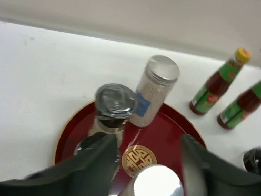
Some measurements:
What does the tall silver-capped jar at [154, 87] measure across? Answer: Something like 5.5 cm.
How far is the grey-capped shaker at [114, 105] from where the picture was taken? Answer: Maybe 28.4 cm.
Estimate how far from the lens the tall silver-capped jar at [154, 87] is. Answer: 34.7 cm.
